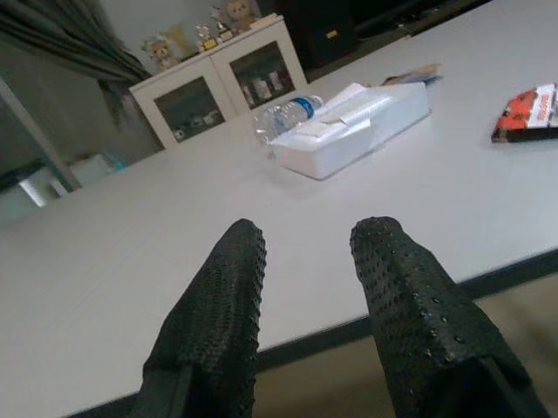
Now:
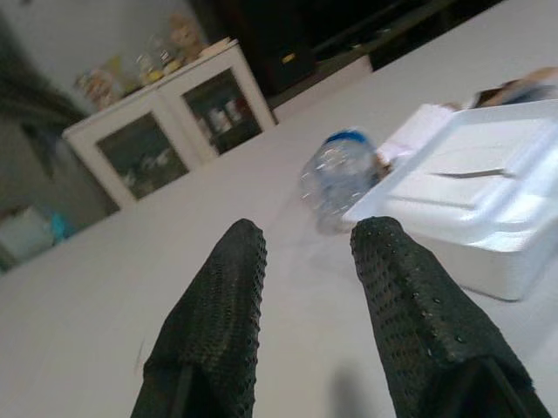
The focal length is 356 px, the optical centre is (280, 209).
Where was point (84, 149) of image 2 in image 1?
[145, 104]
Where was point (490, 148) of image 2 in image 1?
[353, 108]
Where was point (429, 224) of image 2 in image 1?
[297, 144]
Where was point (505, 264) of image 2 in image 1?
[317, 162]
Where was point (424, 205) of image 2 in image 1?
[302, 136]
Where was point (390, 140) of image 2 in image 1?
[325, 104]
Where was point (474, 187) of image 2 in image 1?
[327, 127]
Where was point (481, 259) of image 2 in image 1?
[308, 160]
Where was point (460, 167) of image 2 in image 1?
[332, 118]
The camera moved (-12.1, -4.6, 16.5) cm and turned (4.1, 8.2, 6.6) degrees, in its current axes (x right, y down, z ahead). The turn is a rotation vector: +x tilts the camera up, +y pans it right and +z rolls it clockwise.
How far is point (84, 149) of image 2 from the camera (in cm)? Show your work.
Match in image 1: (145, 104)
Lens distortion: small
Without the rotation = (145, 104) rotated by (-4.1, -8.2, -6.6) degrees = (75, 145)
Shift in x = 75 − 84 = -9 px, too small to triangulate
Depth ≈ 116.6 cm
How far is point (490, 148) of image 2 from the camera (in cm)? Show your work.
Match in image 1: (353, 108)
Lens distortion: small
Without the rotation = (353, 108) rotated by (-4.1, -8.2, -6.6) degrees = (290, 132)
Shift in x = 290 − 490 = -200 px
Pixels from centre = 290 − 280 = 10 px
Depth = (focal length × move right − pixels from centre × move ahead) / shift = (356 × (-12.1) − 10 × 16.5) / (-200) = (-4307.6 − 165) / (-200) = -4472.6 / (-200) = 22.4 cm
